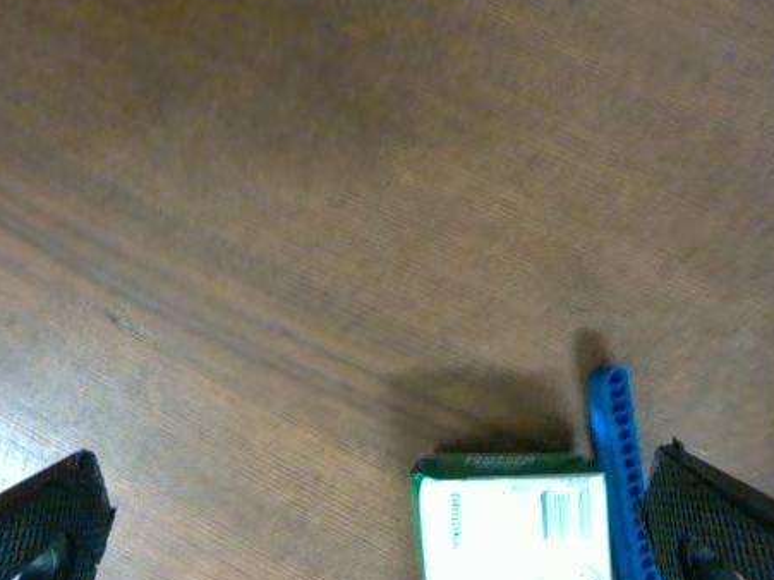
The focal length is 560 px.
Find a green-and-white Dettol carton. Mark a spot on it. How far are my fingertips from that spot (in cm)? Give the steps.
Where the fingertips would meet: at (375, 480), depth ~ 9.5 cm
Green-and-white Dettol carton: at (510, 507), depth ~ 15.7 cm
Ahead = object depth - fingertip depth = 15.7 - 9.5 = 6.2 cm
Right of the fingertips ~ 3.7 cm
Down from the fingertips ~ 3.0 cm
Distance = sqrt(ahead**2 + right**2 + down**2) = sqrt(6.2**2 + 3.7**2 + 3.0**2) = 7.8 cm
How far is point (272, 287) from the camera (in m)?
0.196
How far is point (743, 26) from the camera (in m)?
0.187
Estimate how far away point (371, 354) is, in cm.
19.1
